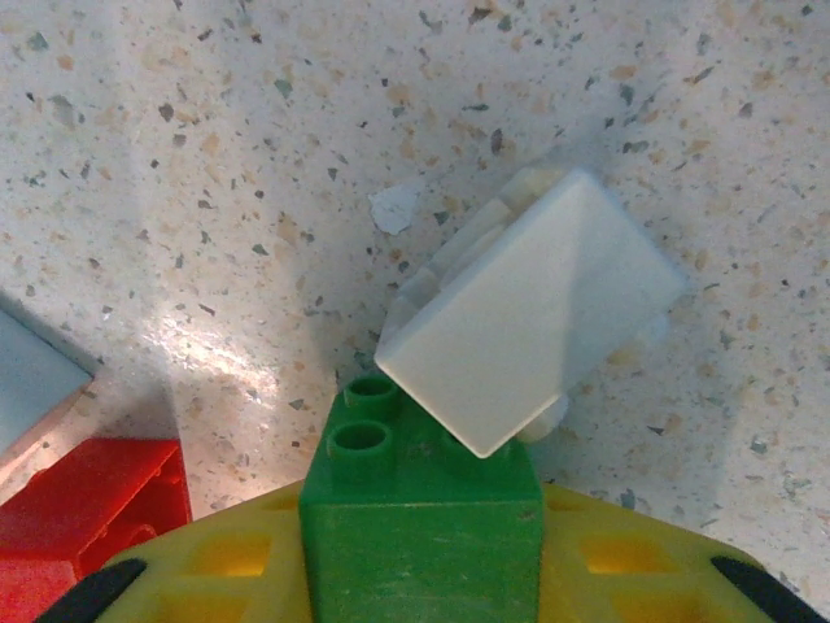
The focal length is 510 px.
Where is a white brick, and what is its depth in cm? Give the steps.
Position in the image: (532, 312)
Opposite edges: (425, 408), (626, 213)
Size in the image = √((626 - 425)² + (408 - 213)²) = 280 px
Physical size ≈ 3.1 cm
Distance from the camera = focal length · physical size / size in the image = 510 · 3.1 / 280 = 5.6 cm
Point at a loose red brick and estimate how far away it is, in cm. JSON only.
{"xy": [77, 513], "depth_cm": 7.9}
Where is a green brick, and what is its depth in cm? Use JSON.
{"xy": [419, 532], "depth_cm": 6.7}
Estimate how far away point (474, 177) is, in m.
0.083
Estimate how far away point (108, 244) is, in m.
0.088
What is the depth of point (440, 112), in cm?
8.1
